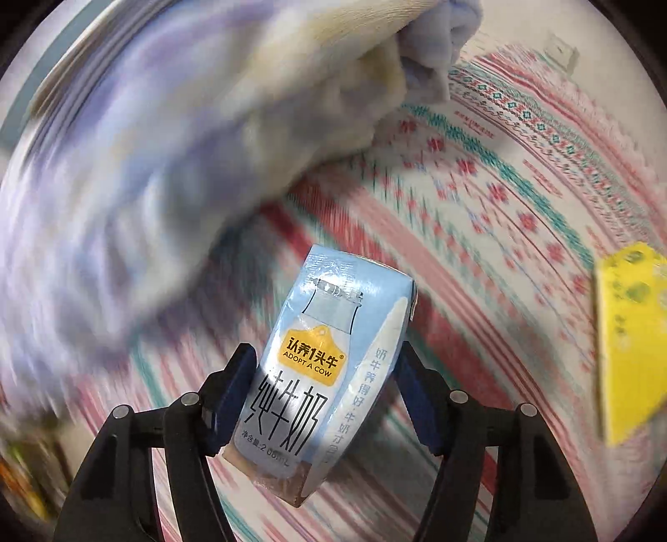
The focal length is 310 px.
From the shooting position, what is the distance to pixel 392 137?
0.585 ft

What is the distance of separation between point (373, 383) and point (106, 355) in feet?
0.74

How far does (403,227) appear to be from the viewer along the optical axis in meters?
0.16

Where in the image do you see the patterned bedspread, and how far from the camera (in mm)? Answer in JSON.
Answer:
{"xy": [500, 217], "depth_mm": 147}

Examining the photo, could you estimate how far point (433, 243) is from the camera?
0.15m

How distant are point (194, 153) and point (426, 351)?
162mm

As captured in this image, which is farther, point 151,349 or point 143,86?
point 151,349

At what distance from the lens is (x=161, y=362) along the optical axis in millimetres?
160

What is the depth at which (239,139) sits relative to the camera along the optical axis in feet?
0.43

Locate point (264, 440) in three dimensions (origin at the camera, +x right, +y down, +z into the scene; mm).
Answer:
(-24, 59, 85)

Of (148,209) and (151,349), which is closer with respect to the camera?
(148,209)

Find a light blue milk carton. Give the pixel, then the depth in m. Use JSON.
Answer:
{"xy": [329, 359], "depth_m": 0.089}

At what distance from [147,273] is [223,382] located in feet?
0.35

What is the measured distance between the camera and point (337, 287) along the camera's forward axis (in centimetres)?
9.8

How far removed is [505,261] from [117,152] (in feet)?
0.77

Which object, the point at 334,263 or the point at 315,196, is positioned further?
the point at 315,196

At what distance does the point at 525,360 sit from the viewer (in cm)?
12.0

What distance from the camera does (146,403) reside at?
0.15 meters

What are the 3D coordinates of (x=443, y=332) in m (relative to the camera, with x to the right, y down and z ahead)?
(0.063, 0.028, 0.136)
